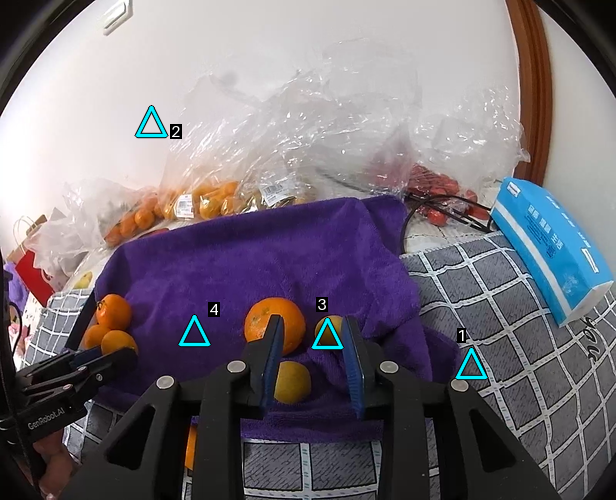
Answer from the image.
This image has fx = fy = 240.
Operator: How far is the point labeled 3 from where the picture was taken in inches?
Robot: roughly 5.7 in
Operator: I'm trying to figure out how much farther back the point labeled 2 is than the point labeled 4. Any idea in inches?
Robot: roughly 5.3 in
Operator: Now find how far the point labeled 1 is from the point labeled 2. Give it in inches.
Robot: roughly 22.4 in
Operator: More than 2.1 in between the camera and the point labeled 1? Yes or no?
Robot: yes
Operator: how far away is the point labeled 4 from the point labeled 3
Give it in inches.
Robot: roughly 4.7 in
